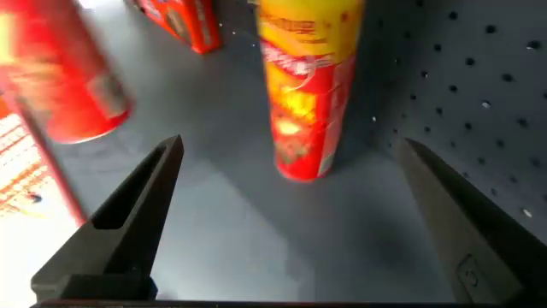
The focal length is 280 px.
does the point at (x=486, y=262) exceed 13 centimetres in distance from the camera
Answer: Nope.
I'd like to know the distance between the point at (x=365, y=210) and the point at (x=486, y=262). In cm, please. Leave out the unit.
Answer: 23.5
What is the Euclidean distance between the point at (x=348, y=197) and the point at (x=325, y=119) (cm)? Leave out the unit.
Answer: 12.0
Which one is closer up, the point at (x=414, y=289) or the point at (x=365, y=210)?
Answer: point at (x=414, y=289)
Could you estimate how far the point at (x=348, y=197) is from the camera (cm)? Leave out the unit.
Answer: 30.9
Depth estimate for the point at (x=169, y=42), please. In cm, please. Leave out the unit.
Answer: 47.3
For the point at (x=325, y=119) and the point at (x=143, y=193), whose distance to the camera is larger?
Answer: point at (x=325, y=119)
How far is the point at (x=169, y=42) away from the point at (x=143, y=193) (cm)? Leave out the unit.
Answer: 45.6
